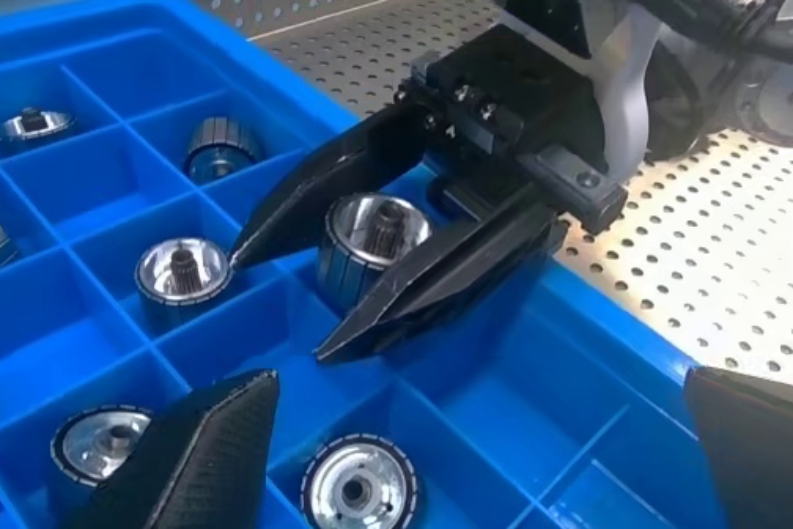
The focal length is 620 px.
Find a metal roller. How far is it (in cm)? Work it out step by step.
Location: (373, 229)
Endpoints: (318, 278), (404, 200)
Span in the image = √((404 − 318)² + (278 − 200)²) = 116 px
Actual span ≈ 3.5 cm
Depth = focal length × actual span ÷ span in the image = 620 × 3.5 ÷ 116 = 18.7 cm
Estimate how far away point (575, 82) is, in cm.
16.7
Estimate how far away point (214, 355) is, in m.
0.210
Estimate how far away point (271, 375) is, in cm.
10.0
